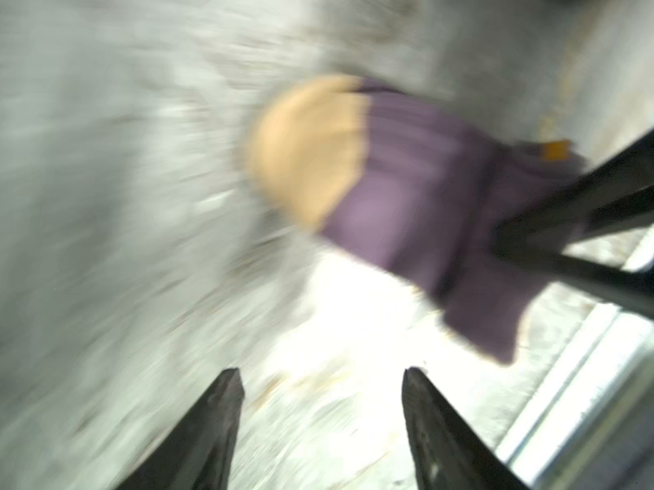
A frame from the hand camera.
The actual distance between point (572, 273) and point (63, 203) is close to 25.0 centimeters.
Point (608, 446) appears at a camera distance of 19.5 centimeters.
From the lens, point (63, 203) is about 15.1 centimeters away.
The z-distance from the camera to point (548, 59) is 14.7 centimeters.
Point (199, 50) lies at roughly 13.7 centimeters from the camera.
